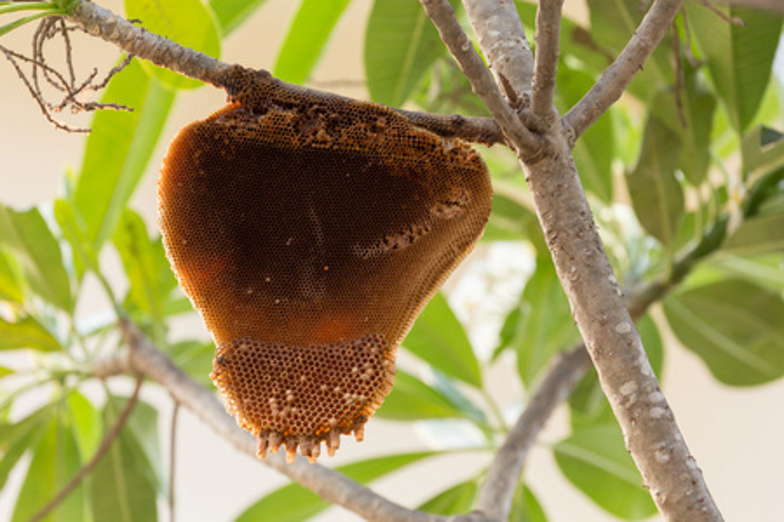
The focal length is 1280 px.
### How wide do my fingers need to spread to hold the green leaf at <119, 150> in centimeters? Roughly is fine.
4

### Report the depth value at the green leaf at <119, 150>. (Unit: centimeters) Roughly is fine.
81

